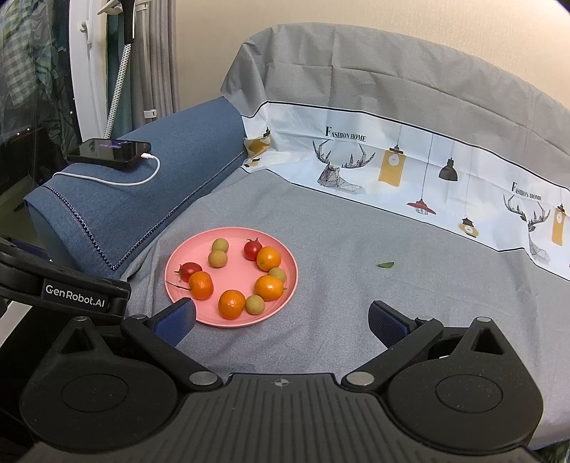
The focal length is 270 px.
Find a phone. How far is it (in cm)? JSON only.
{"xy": [111, 153], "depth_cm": 35.5}
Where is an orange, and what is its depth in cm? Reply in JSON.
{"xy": [232, 301], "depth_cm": 33.1}
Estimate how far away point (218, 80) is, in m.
0.912
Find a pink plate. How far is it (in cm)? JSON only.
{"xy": [240, 274], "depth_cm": 40.5}
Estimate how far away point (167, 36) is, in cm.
77.4
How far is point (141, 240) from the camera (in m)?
0.397
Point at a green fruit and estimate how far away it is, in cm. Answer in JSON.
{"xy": [254, 302], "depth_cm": 34.5}
